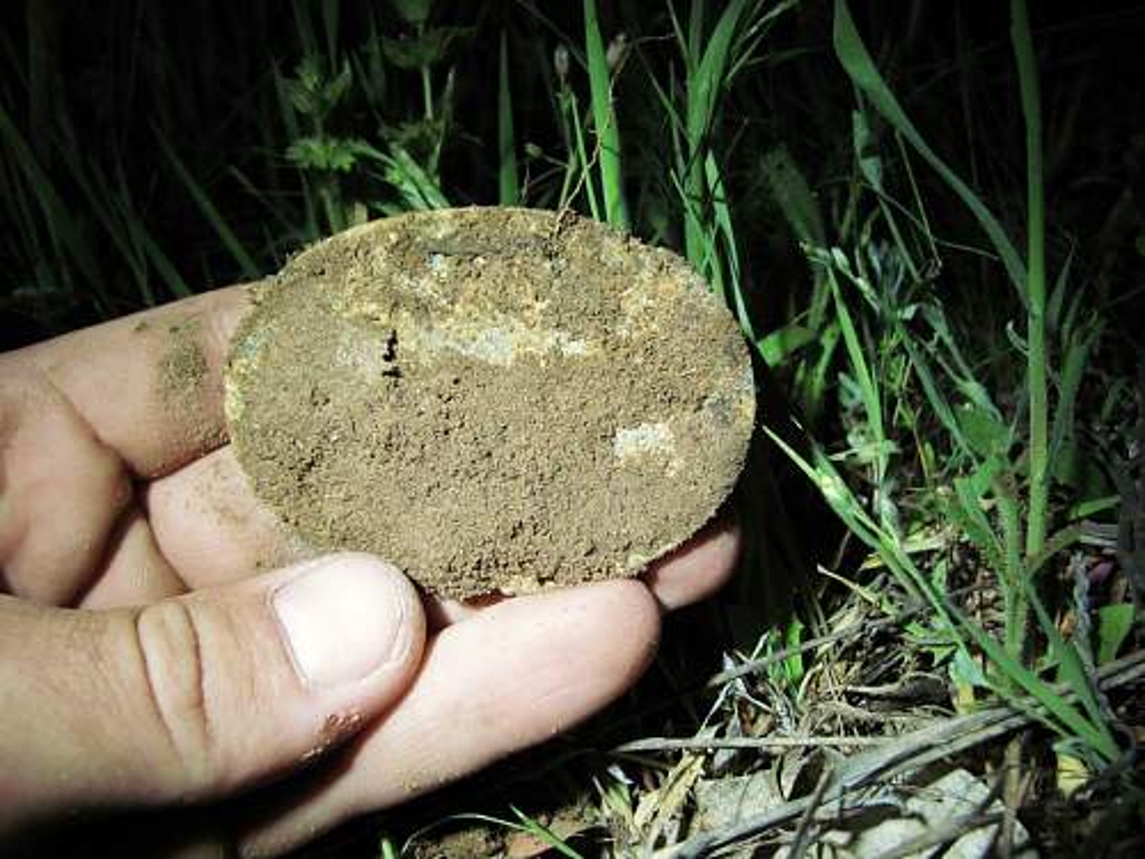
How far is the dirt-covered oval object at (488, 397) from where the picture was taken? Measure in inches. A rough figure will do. 8
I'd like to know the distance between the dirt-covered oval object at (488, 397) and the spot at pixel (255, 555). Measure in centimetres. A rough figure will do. 5
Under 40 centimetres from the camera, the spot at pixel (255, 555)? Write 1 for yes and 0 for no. 1
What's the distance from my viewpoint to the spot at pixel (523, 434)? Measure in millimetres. 211
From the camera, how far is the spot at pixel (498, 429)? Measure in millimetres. 211
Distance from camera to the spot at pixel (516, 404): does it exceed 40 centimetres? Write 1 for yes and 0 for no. 0
